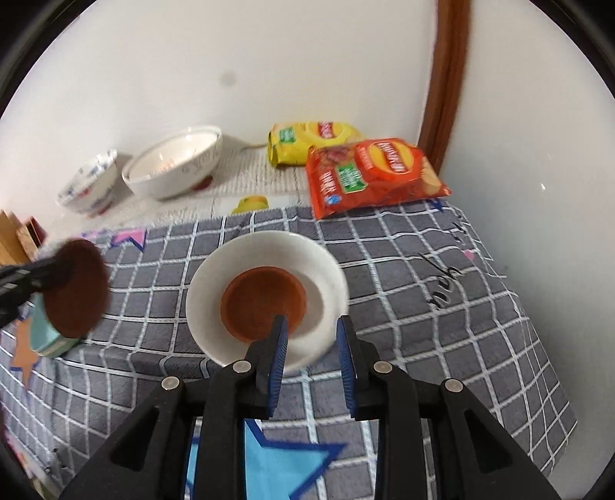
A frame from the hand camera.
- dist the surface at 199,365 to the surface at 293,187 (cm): 27.3
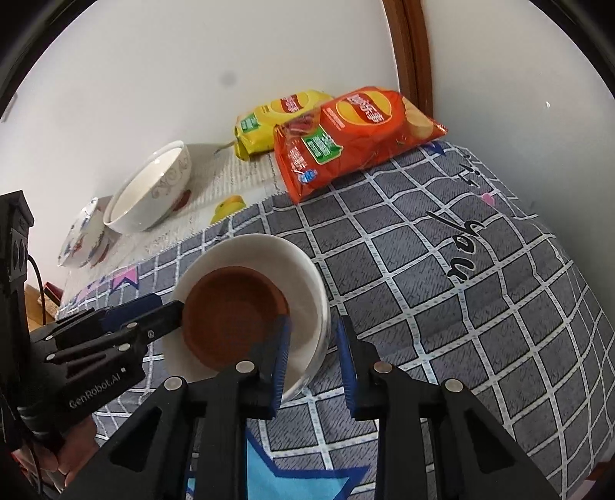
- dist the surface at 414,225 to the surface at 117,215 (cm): 46.0
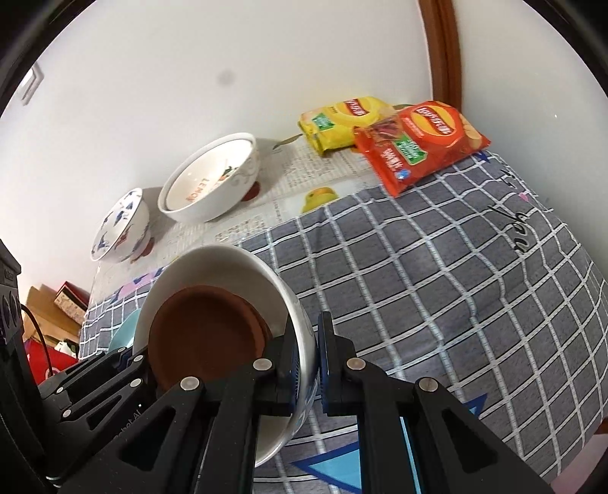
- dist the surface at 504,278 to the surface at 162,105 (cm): 57.3
